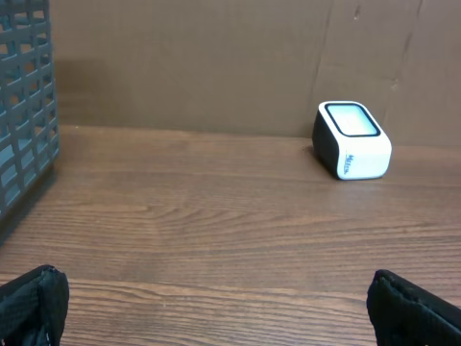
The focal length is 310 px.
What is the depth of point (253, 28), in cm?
54.1
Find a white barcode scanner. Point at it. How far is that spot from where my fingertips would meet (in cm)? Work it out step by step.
Where the fingertips would meet: at (211, 284), depth ~ 9.5 cm
White barcode scanner: at (352, 147), depth ~ 46.4 cm
Ahead = object depth - fingertip depth = 46.4 - 9.5 = 36.9 cm
Right of the fingertips ~ 20.8 cm
Down from the fingertips ~ -7.3 cm
Total distance = sqrt(ahead**2 + right**2 + down**2) = sqrt(36.9**2 + 20.8**2 + (-7.3)**2) = 43.0 cm
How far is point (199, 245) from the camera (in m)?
0.35
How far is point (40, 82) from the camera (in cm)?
35.6
